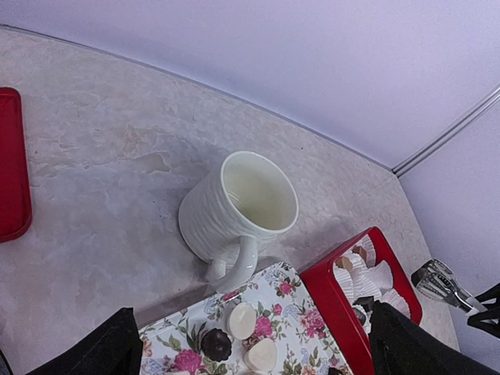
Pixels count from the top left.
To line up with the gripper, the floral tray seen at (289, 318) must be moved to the left in this image.
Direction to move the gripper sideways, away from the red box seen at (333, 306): left.
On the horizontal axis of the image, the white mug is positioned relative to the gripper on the right.
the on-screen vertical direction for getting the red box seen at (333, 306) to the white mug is up
